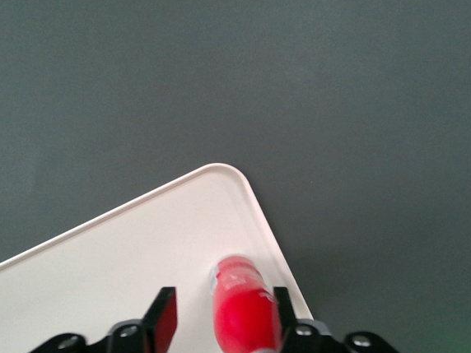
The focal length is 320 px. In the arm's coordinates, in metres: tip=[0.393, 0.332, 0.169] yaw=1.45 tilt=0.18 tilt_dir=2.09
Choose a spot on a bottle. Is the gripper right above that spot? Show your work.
Bottle: at (240, 313)
Going straight down, the gripper lands at: (207, 242)
Offset right in the image ~ 0.014 m
Offset up in the image ~ -0.017 m
Image right, in the arm's axes = (cos(yaw), sin(yaw)) = (cos(1.45), sin(1.45)) = (0.121, 0.993)
Image up, in the arm's axes = (-sin(yaw), cos(yaw)) = (-0.993, 0.121)
Move = offset right * image right + offset up * image up = 0.014 * (0.121, 0.993) + (-0.017) * (-0.993, 0.121) = (0.019, 0.012) m
Target = tip + move = (0.393, 0.332) + (0.019, 0.012) = (0.412, 0.344) m
Distance to move = sqrt(0.019**2 + 0.012**2) = 0.022 m
Lined up (within 0.02 m)? 0.022 >= 0.02, so no
